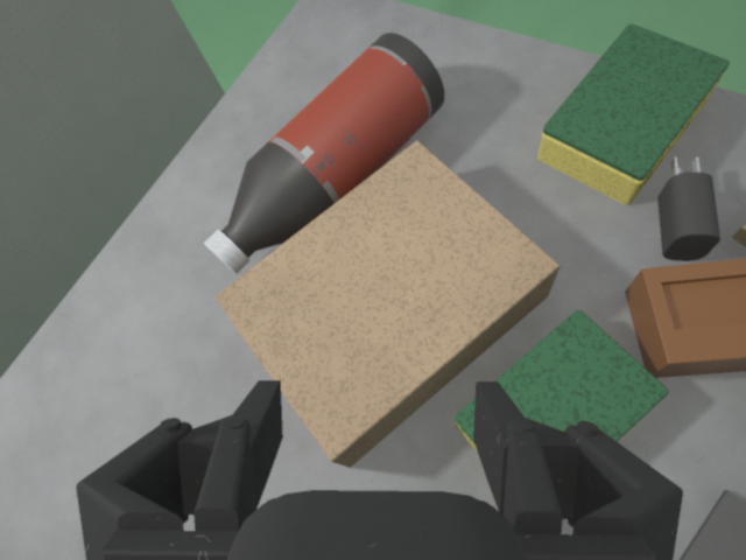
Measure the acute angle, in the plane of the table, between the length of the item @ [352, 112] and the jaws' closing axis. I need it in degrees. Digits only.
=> 48
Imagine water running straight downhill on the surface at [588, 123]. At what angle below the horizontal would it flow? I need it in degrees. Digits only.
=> 0
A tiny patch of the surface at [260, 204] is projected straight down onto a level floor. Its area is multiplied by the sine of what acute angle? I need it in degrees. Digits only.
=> 56
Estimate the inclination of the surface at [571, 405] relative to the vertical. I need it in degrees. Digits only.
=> 90
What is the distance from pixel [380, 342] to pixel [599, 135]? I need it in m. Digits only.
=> 0.199
